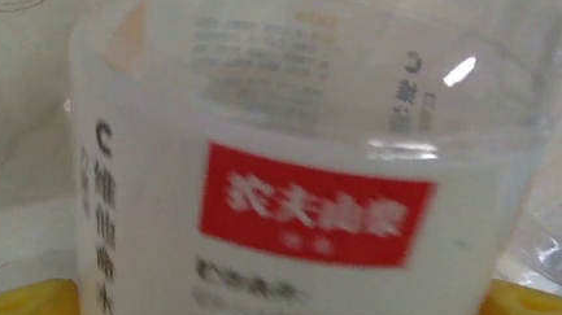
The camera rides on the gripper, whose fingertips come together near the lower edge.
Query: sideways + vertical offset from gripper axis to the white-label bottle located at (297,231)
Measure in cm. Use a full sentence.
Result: To point right at the white-label bottle located at (297,231), I need to shift 0.2 cm to the right and 4.0 cm up.
